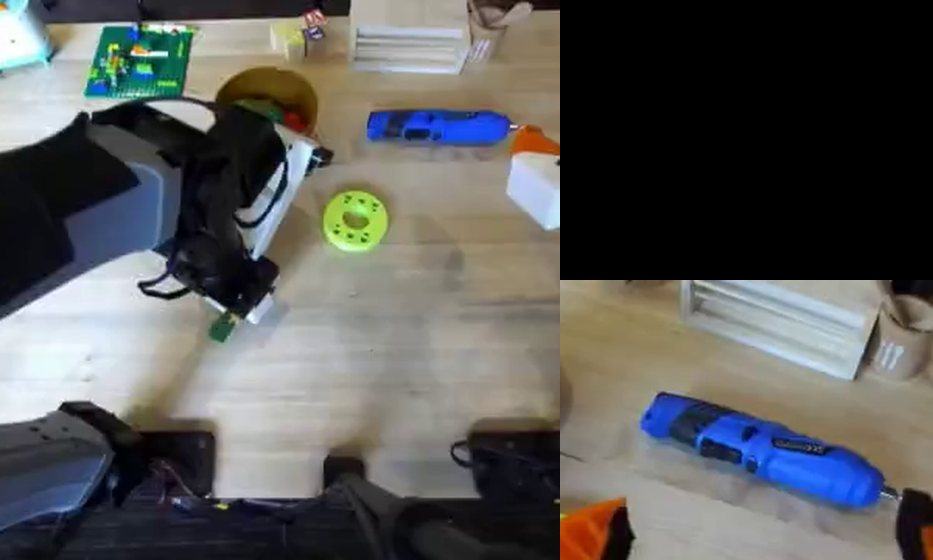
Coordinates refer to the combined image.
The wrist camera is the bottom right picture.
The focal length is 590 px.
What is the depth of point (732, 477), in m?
0.506
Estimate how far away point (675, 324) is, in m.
0.592
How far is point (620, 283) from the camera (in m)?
0.616
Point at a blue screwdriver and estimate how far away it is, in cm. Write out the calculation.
Location: (766, 451)
Edges: (760, 480), (781, 423)
Span in pixels = sqrt((781 - 760)^2 + (480 - 423)^2) = 61 px
True span ≈ 5.0 cm
Depth = focal length * true span / span in pixels = 590 * 5.0 / 61 = 48.4 cm
